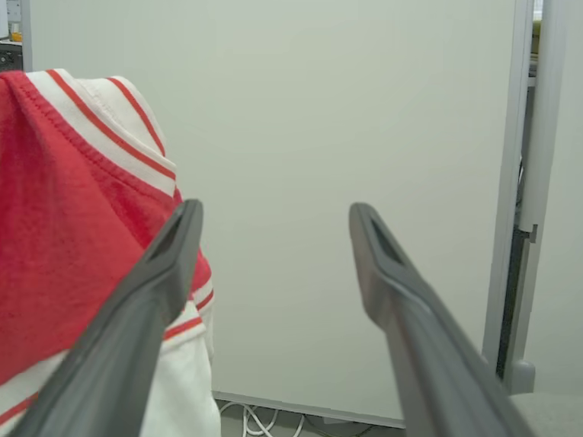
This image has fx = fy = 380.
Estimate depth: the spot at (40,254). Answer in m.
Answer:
0.132 m
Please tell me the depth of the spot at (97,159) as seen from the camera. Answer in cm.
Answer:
14.5 cm
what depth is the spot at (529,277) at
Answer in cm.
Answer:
68.0 cm
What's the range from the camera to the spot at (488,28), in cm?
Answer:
60.0 cm
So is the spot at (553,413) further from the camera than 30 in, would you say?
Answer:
No
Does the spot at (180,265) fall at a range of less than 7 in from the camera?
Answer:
Yes
